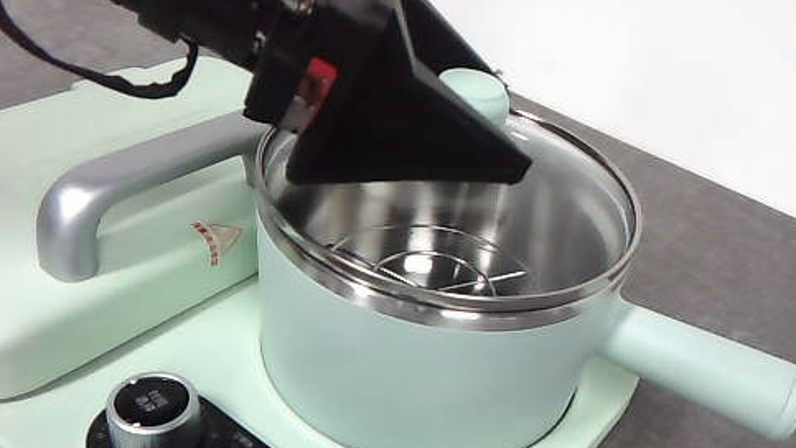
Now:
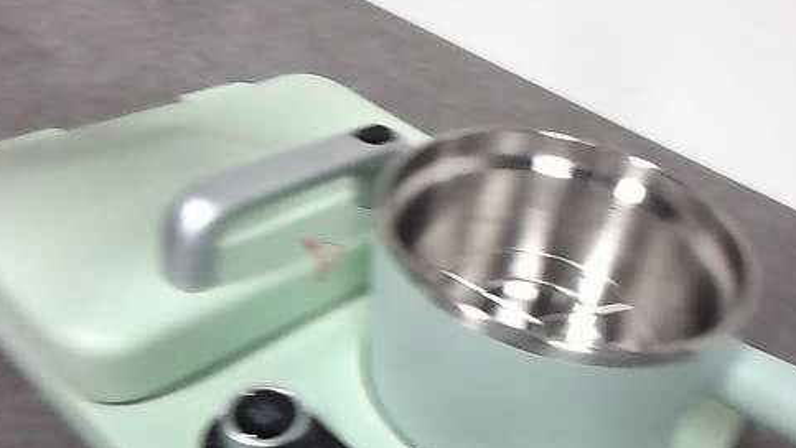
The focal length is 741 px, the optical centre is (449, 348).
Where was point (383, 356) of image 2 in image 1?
[274, 335]
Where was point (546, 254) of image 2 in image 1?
[438, 227]
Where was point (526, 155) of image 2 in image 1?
hidden
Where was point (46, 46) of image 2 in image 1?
out of view
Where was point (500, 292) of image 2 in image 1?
[395, 267]
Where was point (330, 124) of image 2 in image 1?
[221, 105]
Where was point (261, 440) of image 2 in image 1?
[151, 428]
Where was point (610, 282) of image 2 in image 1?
[503, 249]
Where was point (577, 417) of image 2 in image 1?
[465, 382]
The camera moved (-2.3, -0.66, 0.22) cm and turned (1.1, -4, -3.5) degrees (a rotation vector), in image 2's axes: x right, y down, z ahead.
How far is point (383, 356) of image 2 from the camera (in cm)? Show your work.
Same point in image 1: (274, 335)
Lens distortion: small
Without the rotation = (274, 335) rotated by (-1.1, 4, 3.5) degrees = (328, 340)
Shift in x = 328 - 383 = -55 px
Pixels from centre = 328 - 449 = -121 px
Depth = (focal length · move right - pixels from centre · move ahead) / shift = (741 · (-2.3) - (-121) · 0.22) / (-55) = (-1704.3 - (-26.62)) / (-55) = -1677.68 / (-55) = 30.5 cm
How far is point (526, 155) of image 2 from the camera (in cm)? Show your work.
Same point in image 1: hidden, so can't triangulate
Estimated depth ≈ 35.2 cm
